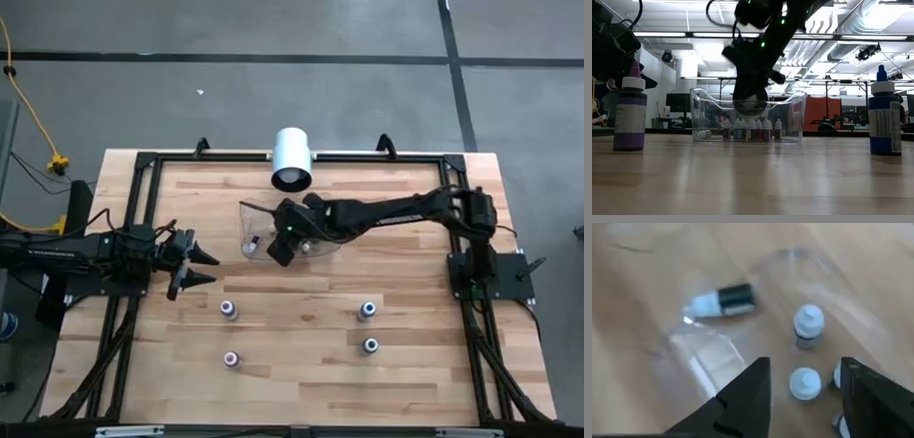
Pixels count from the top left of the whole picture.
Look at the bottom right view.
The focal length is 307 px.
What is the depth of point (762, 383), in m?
0.08
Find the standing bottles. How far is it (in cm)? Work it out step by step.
Pixel: (807, 323)
Edge pixels: (794, 327), (823, 327)
Apparent span = 823 - 794 = 29 px
Real span ~ 1.7 cm
Distance from the camera = focal length * real span / apparent span = 307 * 1.7 / 29 = 18.0 cm
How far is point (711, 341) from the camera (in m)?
0.22
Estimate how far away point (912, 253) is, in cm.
23.9
